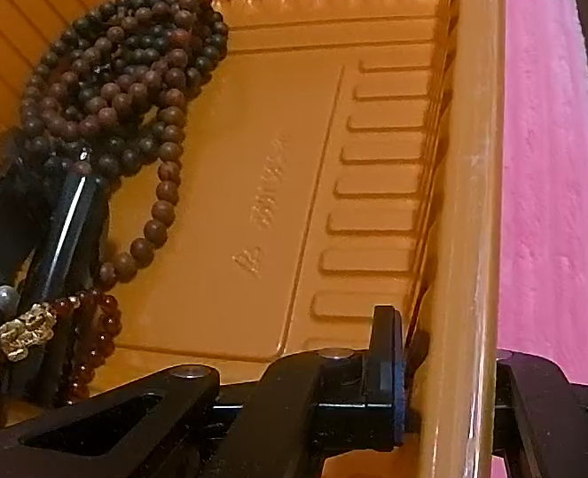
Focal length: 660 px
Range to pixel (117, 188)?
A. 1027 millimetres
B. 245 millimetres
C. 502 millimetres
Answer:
B
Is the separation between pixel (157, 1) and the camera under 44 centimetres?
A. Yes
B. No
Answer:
A
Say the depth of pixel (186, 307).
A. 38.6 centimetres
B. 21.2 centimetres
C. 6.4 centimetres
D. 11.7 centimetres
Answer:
B
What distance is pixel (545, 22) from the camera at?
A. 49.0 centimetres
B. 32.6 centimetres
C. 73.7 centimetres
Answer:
B
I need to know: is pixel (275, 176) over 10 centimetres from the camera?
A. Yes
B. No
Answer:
A
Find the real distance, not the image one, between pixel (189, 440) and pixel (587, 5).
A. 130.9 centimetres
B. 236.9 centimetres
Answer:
A
